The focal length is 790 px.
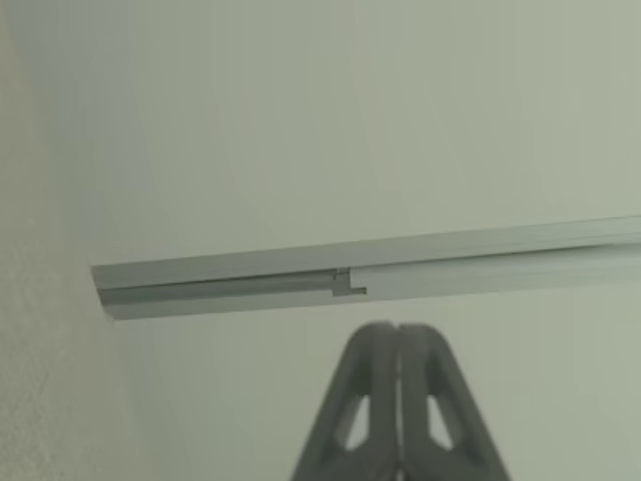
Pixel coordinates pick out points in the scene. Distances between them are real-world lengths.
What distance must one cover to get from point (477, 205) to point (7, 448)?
0.45 meters

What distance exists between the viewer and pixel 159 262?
729 millimetres

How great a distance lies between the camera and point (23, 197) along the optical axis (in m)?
0.37

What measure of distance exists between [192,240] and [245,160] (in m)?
0.09

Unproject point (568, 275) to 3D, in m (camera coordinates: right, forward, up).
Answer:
(0.221, 0.692, -0.033)

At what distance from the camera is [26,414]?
1.121 ft

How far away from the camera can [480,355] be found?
0.75 m

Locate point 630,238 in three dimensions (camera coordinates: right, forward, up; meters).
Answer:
(0.269, 0.668, 0.000)

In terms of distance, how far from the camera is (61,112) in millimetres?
663

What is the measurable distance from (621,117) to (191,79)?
13.61 inches

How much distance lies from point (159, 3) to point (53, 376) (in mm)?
338

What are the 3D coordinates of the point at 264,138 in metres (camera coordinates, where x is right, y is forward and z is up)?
(-0.047, 0.661, 0.084)

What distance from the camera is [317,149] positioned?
2.174ft

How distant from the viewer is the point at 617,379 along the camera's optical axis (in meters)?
0.75

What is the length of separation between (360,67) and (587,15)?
178 mm

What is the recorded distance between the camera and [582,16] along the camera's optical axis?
57.9 centimetres

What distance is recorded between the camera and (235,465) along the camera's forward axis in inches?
33.20
